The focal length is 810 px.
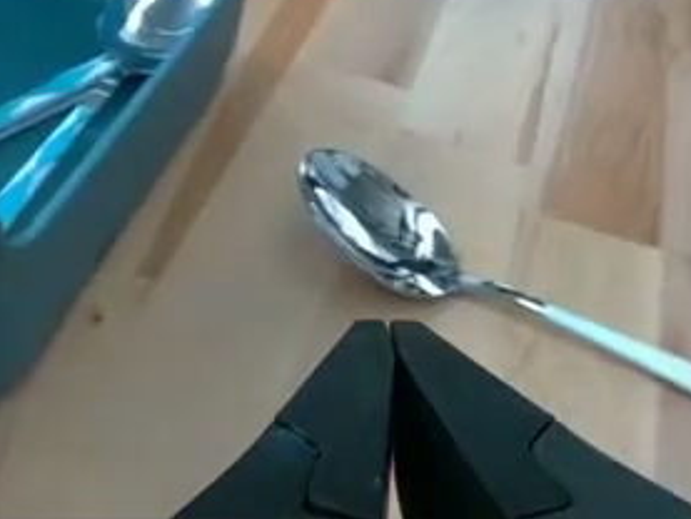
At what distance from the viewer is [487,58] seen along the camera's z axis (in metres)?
0.304

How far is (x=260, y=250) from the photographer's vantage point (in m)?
0.230

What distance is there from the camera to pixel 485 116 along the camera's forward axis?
281 millimetres

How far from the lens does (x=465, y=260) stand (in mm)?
236

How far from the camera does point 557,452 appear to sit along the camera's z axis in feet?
0.228

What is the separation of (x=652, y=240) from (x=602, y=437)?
7.5cm

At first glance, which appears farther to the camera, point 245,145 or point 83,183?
point 245,145

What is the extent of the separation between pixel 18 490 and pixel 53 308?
43 millimetres

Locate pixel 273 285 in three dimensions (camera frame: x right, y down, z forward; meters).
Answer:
(-0.020, 0.007, 0.222)

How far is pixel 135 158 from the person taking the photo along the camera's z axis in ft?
0.680

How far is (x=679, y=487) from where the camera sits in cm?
19.7

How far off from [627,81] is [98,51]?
0.634ft

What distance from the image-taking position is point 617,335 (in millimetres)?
222

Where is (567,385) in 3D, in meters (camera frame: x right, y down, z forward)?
(0.057, 0.032, 0.212)

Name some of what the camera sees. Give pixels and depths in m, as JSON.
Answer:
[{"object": "orange-handled spoon", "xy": [594, 335], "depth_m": 0.222}, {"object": "point", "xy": [387, 417], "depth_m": 0.077}]

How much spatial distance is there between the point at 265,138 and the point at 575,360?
0.384ft

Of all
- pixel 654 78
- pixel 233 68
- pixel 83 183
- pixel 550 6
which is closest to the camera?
pixel 83 183

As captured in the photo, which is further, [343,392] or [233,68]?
[233,68]
